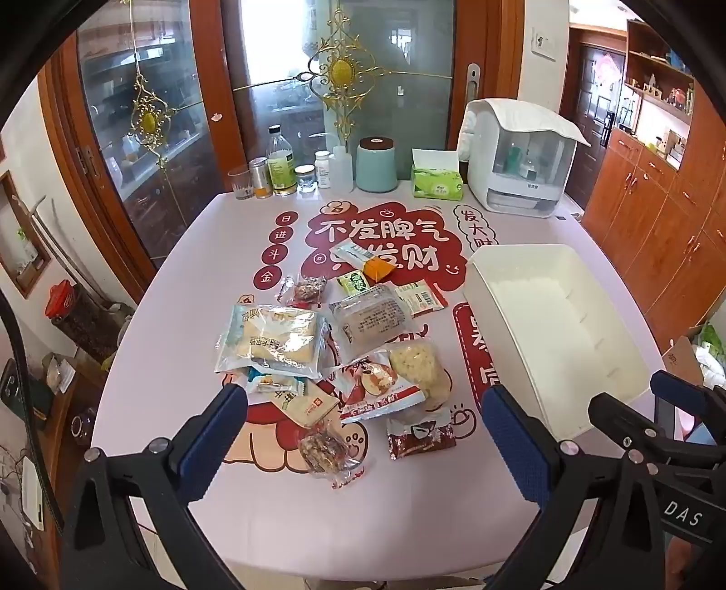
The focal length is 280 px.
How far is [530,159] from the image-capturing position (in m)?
0.518

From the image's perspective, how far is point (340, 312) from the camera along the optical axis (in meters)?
0.392

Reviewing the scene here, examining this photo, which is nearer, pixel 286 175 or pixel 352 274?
pixel 352 274

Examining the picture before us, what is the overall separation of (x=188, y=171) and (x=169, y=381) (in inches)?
29.96

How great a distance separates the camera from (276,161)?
62.6 centimetres

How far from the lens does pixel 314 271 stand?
1.655 ft

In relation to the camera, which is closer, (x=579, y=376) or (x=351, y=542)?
(x=351, y=542)

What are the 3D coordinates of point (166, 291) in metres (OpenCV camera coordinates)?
(-0.414, -0.034, 0.489)

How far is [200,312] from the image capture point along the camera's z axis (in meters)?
0.448

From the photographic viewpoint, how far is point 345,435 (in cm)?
31.9

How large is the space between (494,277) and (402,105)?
0.527 metres

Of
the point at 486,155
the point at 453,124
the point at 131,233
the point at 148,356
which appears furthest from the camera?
the point at 131,233

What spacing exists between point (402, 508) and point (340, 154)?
2.359 feet

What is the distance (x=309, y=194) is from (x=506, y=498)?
77.2 cm

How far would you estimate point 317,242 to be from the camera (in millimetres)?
562

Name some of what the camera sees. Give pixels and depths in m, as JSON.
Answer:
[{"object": "dark red packet", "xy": [420, 438], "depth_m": 0.298}, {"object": "bread pack", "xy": [277, 341], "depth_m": 0.340}, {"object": "green tissue box", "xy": [436, 179], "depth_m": 0.633}, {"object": "teal canister", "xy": [377, 166], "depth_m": 0.633}, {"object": "white appliance", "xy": [522, 159], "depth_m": 0.523}, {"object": "empty white bin", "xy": [558, 331], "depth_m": 0.397}]

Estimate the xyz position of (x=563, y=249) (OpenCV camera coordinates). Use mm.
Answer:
(387, -111, 422)

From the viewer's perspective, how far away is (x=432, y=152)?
0.637 meters
